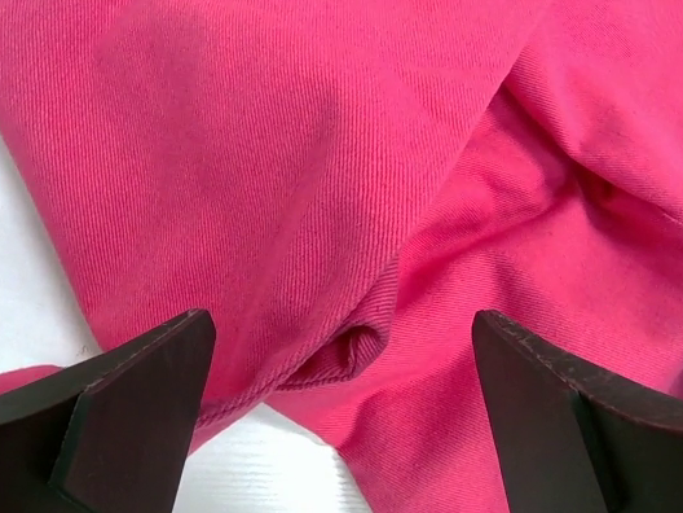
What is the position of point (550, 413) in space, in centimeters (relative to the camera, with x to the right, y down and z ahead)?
(3.6, 2.7, 8.6)

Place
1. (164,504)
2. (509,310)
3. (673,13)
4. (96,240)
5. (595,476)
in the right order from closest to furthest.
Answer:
1. (595,476)
2. (164,504)
3. (96,240)
4. (509,310)
5. (673,13)

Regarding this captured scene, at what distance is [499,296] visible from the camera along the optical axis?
0.232 m

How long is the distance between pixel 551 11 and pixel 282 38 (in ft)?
0.529

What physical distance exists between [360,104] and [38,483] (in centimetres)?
14.9

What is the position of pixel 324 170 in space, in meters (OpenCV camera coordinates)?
(-0.006, -0.030, 0.176)

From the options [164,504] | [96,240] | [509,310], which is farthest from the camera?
[509,310]

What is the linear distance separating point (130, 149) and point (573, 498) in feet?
0.639

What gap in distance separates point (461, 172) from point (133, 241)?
155 millimetres

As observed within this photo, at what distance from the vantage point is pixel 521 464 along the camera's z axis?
102 mm

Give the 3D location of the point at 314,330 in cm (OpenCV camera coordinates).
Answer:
(-0.8, 2.3, 16.0)

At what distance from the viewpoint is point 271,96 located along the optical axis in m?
0.192

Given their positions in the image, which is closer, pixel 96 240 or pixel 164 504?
pixel 164 504

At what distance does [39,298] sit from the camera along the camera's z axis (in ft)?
0.694

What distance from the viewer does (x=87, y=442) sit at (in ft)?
0.269

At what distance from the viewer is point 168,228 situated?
0.202 metres

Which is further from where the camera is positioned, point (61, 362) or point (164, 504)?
point (61, 362)

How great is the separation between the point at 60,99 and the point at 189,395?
0.141m

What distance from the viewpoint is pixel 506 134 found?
0.853 feet

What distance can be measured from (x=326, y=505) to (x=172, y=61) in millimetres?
208

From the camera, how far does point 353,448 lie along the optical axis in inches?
8.97

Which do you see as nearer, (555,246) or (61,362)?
(61,362)

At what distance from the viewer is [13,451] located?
0.065 m
